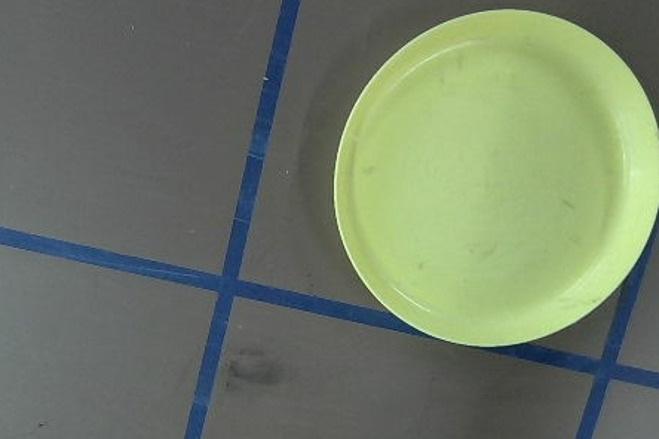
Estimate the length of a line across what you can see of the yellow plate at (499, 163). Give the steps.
Actual size ≈ 18.6 cm
Opposite edges: (497, 11), (497, 344)
Size in pixels = 344 − 11 = 333 px
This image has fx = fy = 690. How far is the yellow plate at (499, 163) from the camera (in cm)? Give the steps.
Depth = focal length × actual size ÷ size in pixels = 690 × 18.6 ÷ 333 = 38.5 cm
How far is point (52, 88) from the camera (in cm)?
38.8
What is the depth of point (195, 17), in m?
0.383
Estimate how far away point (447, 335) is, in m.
0.400
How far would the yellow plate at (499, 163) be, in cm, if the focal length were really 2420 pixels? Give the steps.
Depth = focal length × actual size ÷ size in pixels = 2420 × 18.6 ÷ 333 = 135.2 cm
